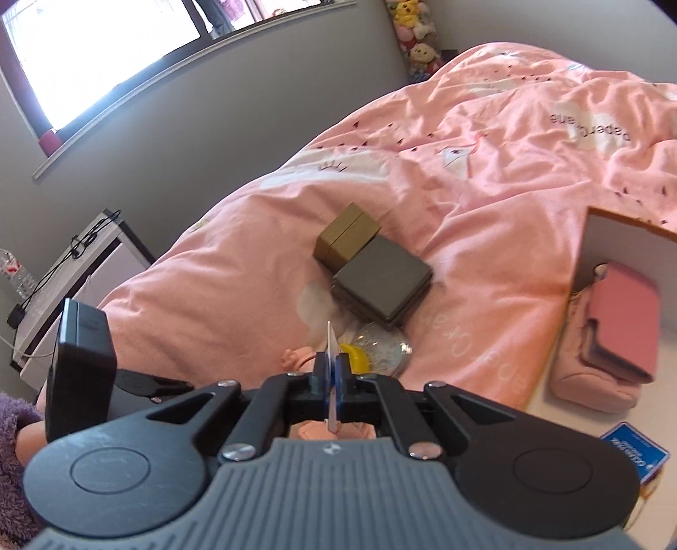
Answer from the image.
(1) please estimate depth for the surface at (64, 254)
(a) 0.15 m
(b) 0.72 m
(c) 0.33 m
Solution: b
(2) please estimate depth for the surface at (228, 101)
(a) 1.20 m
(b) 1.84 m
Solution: a
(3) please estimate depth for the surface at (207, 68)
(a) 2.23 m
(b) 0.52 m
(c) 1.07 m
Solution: c
